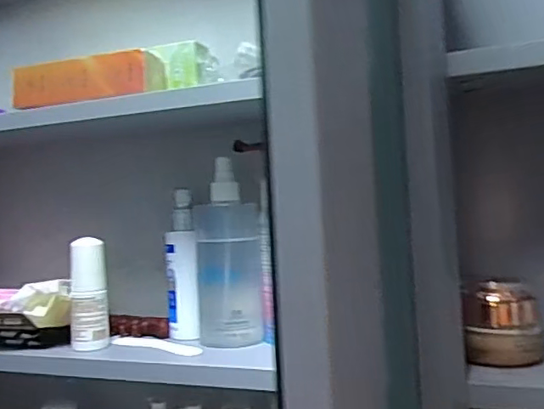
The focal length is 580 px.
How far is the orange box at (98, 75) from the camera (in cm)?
56.2
